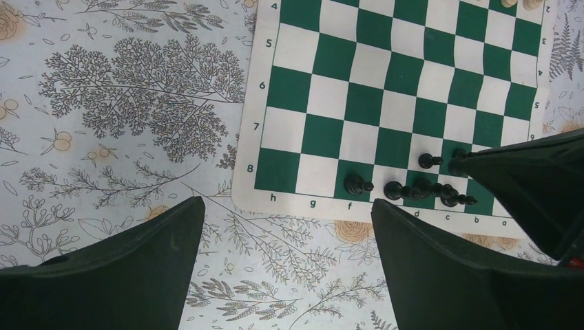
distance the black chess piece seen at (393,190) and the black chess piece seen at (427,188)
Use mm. 35 mm
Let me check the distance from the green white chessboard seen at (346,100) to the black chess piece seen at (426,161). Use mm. 101 mm
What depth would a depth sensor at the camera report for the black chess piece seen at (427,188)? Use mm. 285 mm
